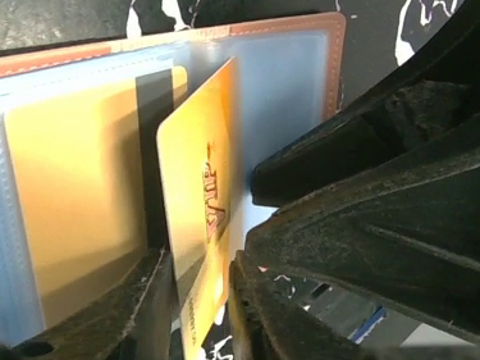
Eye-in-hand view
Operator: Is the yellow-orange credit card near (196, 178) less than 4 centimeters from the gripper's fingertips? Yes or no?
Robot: yes
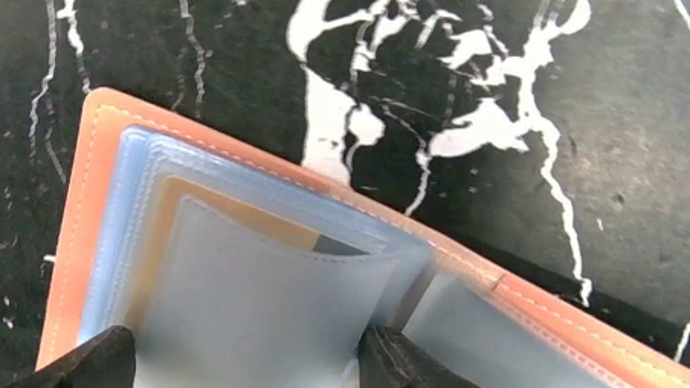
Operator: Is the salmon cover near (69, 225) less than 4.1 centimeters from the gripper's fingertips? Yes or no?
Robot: no
